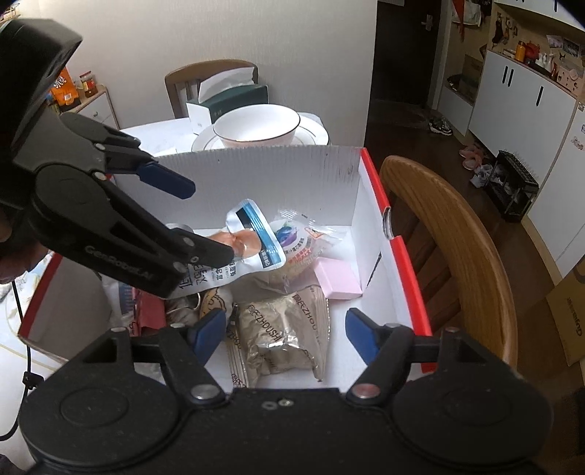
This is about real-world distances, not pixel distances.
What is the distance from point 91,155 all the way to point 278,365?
19.6cm

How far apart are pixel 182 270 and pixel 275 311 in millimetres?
100

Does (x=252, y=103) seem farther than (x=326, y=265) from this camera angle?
Yes

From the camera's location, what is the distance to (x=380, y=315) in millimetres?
197

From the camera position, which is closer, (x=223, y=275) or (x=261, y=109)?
(x=223, y=275)

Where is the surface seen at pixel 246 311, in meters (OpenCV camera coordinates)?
(-0.033, 0.051, 0.220)

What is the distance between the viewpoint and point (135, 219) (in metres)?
0.126

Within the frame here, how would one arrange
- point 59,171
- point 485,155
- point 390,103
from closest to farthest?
point 59,171
point 485,155
point 390,103

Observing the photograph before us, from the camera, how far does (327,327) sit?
0.225m

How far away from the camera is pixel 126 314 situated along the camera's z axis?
0.220 meters

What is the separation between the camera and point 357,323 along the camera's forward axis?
0.400ft

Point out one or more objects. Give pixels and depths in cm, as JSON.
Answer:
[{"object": "brown-and-silver packet", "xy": [282, 329], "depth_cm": 20.0}, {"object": "blueberry packet", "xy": [304, 241], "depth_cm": 24.8}, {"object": "pink block", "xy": [338, 278], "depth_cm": 26.0}]

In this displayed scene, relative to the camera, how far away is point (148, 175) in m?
0.185

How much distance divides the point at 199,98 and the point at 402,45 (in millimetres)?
2650

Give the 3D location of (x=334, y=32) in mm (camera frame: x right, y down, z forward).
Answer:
(201, -911, 863)

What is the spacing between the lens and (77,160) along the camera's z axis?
0.111 m

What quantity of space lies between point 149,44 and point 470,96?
242.6 cm

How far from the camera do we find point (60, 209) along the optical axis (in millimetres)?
80
